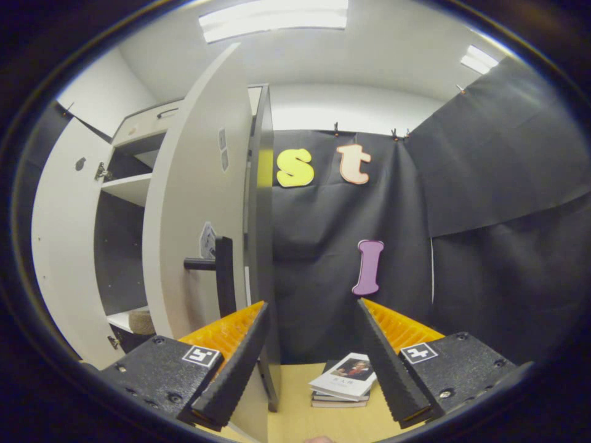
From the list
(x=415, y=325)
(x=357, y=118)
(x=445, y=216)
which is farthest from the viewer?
(x=357, y=118)

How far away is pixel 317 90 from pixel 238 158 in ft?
5.535

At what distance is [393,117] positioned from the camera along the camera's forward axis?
130.5cm

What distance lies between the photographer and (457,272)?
0.627m

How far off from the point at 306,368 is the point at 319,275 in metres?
0.502

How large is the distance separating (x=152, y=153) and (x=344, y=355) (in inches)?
49.96

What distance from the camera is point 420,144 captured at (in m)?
0.841

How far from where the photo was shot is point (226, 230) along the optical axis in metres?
0.254

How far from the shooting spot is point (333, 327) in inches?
30.73

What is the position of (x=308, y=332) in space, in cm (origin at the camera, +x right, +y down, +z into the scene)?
(5.5, 58.4, 78.0)

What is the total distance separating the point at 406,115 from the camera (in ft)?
4.503

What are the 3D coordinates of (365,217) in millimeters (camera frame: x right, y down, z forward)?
(324, -22, 876)

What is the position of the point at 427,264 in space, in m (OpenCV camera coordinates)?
(0.641, 0.234, 0.784)

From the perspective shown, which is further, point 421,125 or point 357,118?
point 357,118

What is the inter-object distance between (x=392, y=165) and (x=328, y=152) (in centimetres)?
35.4

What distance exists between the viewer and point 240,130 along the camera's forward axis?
309mm

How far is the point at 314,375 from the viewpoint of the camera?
0.566 meters

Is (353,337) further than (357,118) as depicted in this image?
No

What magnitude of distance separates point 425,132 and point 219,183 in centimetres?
108.7

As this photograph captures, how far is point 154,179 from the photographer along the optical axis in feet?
0.376

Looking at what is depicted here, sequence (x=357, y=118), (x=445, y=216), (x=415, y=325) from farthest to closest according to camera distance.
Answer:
1. (x=357, y=118)
2. (x=445, y=216)
3. (x=415, y=325)

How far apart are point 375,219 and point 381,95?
1.628 meters

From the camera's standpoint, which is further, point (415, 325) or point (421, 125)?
point (421, 125)
